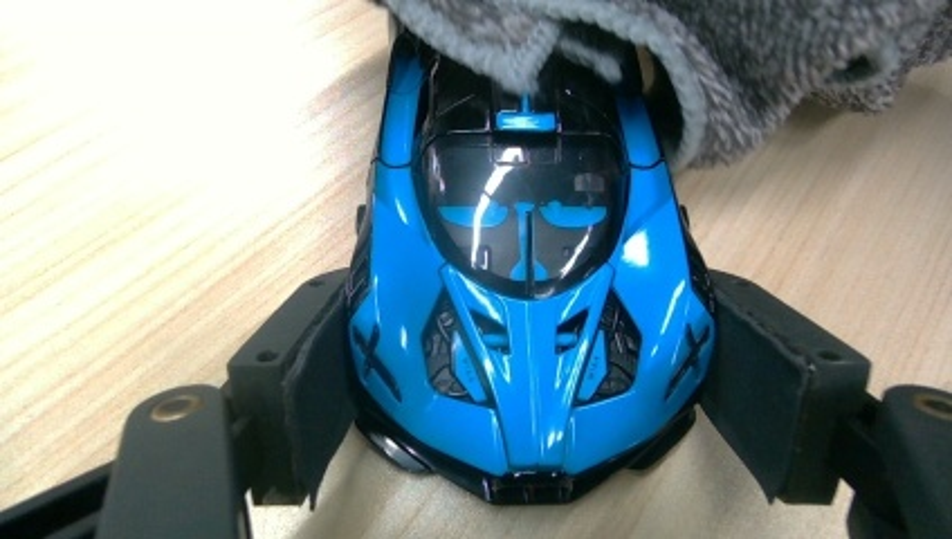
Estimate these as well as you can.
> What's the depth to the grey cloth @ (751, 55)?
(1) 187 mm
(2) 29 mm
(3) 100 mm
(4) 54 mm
(3)
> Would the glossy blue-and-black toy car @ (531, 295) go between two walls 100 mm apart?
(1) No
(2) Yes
(2)
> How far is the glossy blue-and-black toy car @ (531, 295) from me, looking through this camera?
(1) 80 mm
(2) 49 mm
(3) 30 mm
(1)
